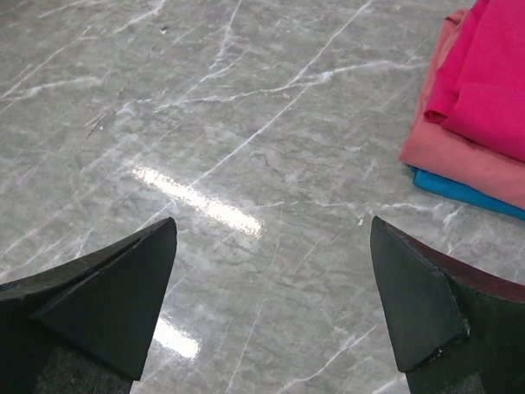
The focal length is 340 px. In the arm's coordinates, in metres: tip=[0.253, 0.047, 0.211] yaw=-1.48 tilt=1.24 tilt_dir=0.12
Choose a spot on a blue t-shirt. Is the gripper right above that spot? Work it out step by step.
Blue t-shirt: at (467, 195)
Spot straight below the gripper: (296, 275)
Error right in the picture ~ 0.170 m
Error up in the picture ~ 0.075 m
Picture right, in the arm's axes = (cos(yaw), sin(yaw)) = (cos(-1.48), sin(-1.48)) = (0.091, -0.996)
Picture up, in the arm's axes = (-sin(yaw), cos(yaw)) = (0.996, 0.091)
Move = error right * picture right + error up * picture up = 0.170 * (0.091, -0.996) + 0.075 * (0.996, 0.091) = (0.090, -0.162) m
New position = tip + move = (0.253, 0.047) + (0.090, -0.162) = (0.343, -0.115) m
Length of the move = sqrt(0.090**2 + (-0.162)**2) = 0.185 m
Lined up (within 0.02 m)? 0.185 >= 0.02, so no
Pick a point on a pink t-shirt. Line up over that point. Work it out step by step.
Pink t-shirt: at (484, 156)
Spot straight below the gripper: (296, 275)
Error right in the picture ~ 0.175 m
Error up in the picture ~ 0.099 m
Picture right, in the arm's axes = (cos(yaw), sin(yaw)) = (cos(-1.48), sin(-1.48)) = (0.091, -0.996)
Picture up, in the arm's axes = (-sin(yaw), cos(yaw)) = (0.996, 0.091)
Move = error right * picture right + error up * picture up = 0.175 * (0.091, -0.996) + 0.099 * (0.996, 0.091) = (0.115, -0.165) m
New position = tip + move = (0.253, 0.047) + (0.115, -0.165) = (0.368, -0.118) m
Length of the move = sqrt(0.115**2 + (-0.165)**2) = 0.201 m
Already lined up (within 0.02 m)? 0.201 >= 0.02, so no
